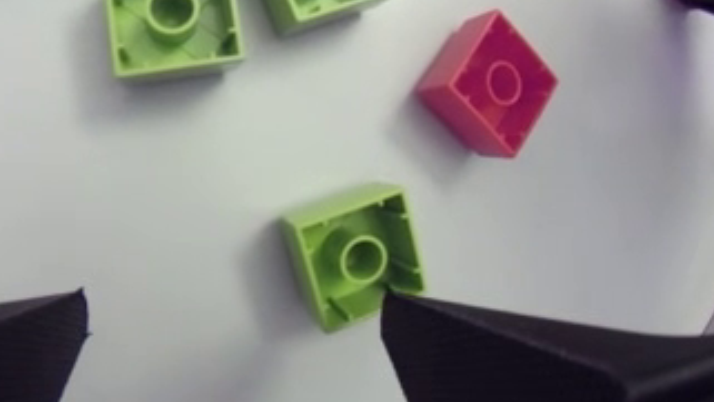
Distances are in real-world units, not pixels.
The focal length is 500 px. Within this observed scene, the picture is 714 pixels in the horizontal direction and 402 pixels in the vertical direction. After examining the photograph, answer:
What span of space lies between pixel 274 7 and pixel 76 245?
0.088 m

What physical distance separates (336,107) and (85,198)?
0.078 m

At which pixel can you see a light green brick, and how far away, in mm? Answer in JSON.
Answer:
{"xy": [354, 249], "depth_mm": 140}

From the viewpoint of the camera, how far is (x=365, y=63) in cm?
15.0

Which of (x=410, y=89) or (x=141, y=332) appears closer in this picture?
(x=141, y=332)

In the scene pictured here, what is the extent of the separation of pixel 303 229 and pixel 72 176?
0.219 ft

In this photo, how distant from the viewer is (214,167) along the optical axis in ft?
0.452

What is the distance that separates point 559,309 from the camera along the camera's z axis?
0.192 meters

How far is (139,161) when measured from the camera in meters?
0.130

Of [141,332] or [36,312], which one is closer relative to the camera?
[36,312]

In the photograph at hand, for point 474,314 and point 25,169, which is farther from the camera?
point 25,169

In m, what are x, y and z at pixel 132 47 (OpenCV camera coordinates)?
(-0.057, -0.040, 0.118)

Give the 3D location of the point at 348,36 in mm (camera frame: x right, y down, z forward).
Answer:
(-1, -49, 147)

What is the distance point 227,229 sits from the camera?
14.1 cm

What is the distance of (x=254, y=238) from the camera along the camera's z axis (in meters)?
0.144

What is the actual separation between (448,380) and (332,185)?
78mm

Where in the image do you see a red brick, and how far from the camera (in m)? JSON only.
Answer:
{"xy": [486, 81], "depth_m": 0.142}

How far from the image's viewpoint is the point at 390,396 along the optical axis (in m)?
0.168

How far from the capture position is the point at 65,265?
0.412 ft
